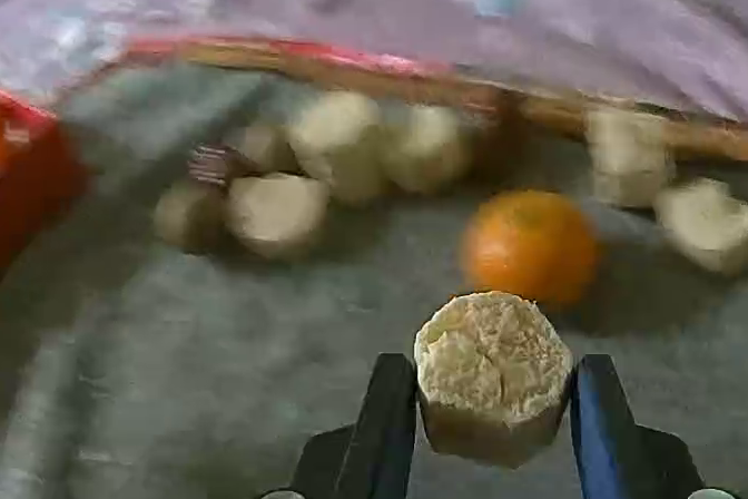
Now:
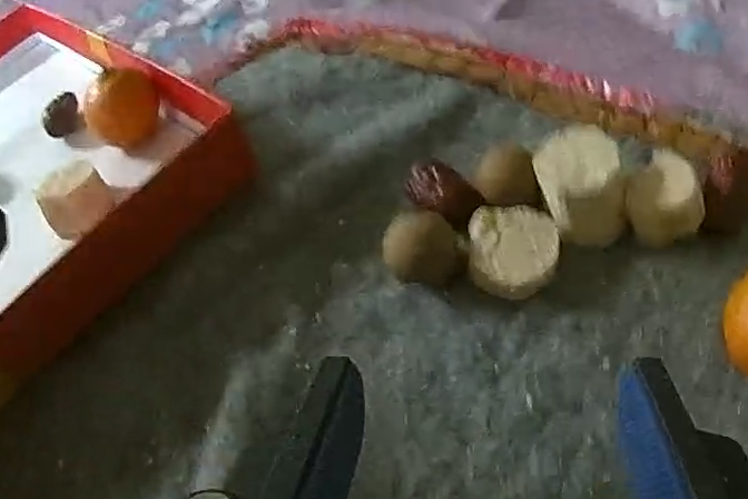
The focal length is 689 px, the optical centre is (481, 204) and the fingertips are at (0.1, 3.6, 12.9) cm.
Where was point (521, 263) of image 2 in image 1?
[275, 223]
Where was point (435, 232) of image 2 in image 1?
[205, 205]
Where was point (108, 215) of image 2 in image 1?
out of view
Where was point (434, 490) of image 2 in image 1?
[193, 442]
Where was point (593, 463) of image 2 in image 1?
[337, 408]
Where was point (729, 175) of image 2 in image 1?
[494, 120]
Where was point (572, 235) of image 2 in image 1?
[338, 195]
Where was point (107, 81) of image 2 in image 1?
out of view
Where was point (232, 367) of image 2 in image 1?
[40, 347]
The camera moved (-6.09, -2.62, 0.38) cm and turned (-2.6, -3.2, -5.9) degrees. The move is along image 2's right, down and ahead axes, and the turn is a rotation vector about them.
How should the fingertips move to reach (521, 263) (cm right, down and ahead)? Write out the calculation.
Match in image 1: (275, 223)
Lens distortion: small
Without the rotation = (275, 223) rotated by (2.6, 3.2, 5.9) degrees = (317, 173)
Shift in x = 317 − 521 = -204 px
Pixels from centre = 317 − 481 = -164 px
Depth = (focal length × move right − pixels from centre × move ahead) / shift = (689 × (-6.09) − (-164) × 0.38) / (-204) = (-4196.01 − (-62.32)) / (-204) = -4133.69 / (-204) = 20.3 cm
Right of the camera = (x − centre x) × depth / focal length = (521 − 481) × 20.3 / 689 = 1.2 cm
Down from the camera = (y − centre y) × depth / focal length = (263 − 204) × 20.3 / 689 = 1.7 cm
From the fingertips = (right, down, depth) − fingertips = (1.2, 1.7, 20.3) − (0.1, 3.6, 12.9) = (1.1, -1.9, 7.4) cm
Between the fingers? no
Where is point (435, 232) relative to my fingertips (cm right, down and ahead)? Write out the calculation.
Match in image 1: (205, 205)
Lens distortion: too large to triangulate
Depth by eye ≈ 20.0 cm
Right of the camera = (x − centre x) × depth / focal length = (435 − 481) × 20.0 / 689 = -1.3 cm
Down from the camera = (y − centre y) × depth / focal length = (232 − 204) × 20.0 / 689 = 0.8 cm
From the fingertips = (right, down, depth) − fingertips = (-1.3, 0.8, 20.0) − (0.1, 3.6, 12.9) = (-1.4, -2.8, 7.1) cm
Between the fingers? no
